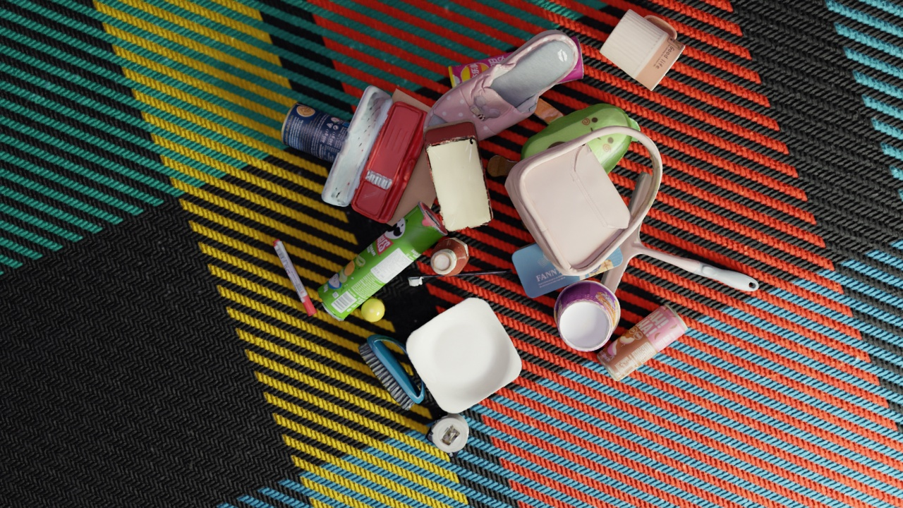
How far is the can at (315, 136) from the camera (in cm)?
108.0
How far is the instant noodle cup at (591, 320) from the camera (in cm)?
105.1
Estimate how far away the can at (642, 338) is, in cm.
107.6
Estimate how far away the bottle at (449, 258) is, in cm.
101.5
